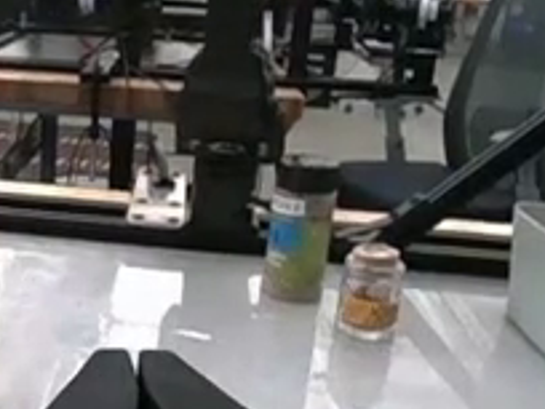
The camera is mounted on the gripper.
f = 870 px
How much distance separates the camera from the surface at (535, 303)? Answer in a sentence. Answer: Along the camera's viewing axis, the surface at (535, 303) is 63.6 centimetres out.
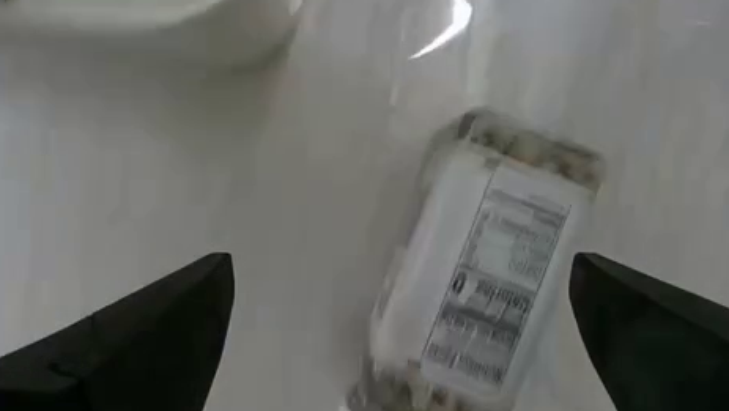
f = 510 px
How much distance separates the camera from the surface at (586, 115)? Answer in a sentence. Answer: Along the camera's viewing axis, the surface at (586, 115) is 16.9 centimetres out.
